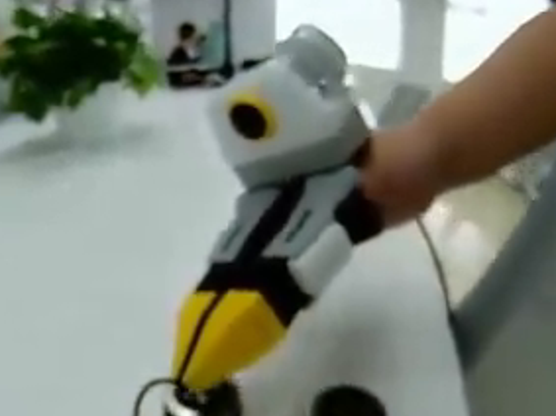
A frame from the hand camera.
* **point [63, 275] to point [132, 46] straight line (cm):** 54.8
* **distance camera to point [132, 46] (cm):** 71.7
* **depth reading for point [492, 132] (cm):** 25.2
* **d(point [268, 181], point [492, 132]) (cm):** 15.6
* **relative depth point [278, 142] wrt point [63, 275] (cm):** -10.6
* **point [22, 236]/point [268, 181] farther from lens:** point [22, 236]
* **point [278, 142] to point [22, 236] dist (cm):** 32.6
